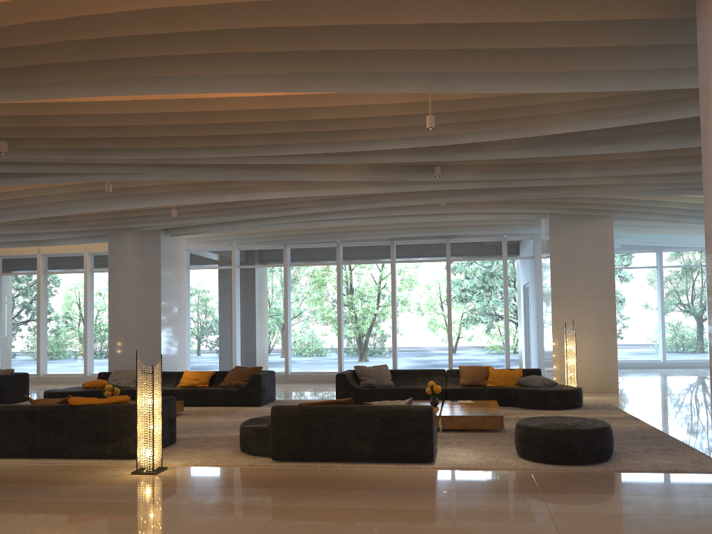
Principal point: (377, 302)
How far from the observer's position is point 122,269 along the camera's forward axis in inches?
540

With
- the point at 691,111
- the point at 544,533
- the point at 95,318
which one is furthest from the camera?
the point at 95,318

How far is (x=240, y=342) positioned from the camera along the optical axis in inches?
632

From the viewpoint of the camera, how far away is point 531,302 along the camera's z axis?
1509 centimetres

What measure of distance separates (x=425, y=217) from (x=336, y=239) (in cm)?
329

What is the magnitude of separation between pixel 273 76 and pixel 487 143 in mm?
3286

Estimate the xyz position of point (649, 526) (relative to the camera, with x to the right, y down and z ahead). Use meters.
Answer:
(1.85, 1.52, 4.19)

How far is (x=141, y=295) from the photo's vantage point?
13.6 metres

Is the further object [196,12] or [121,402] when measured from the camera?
[121,402]

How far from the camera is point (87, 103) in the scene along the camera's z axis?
22.8ft

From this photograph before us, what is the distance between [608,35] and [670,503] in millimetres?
3776

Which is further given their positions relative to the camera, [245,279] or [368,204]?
[245,279]

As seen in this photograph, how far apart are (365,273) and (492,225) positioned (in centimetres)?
345

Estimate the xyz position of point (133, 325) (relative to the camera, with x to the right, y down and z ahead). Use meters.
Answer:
(-5.39, 0.50, 13.64)

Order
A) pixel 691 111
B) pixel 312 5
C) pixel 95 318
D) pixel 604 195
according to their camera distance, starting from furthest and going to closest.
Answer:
pixel 95 318
pixel 604 195
pixel 691 111
pixel 312 5

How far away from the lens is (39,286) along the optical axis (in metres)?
16.7

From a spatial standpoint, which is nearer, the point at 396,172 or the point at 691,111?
the point at 691,111

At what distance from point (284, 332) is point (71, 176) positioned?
25.1 ft

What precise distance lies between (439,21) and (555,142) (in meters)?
3.41

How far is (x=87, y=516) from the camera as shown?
4634 mm

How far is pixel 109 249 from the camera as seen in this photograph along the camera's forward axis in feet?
45.2

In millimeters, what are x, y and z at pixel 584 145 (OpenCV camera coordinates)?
(2582, -1957, 7689)

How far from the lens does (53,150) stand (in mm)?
7523
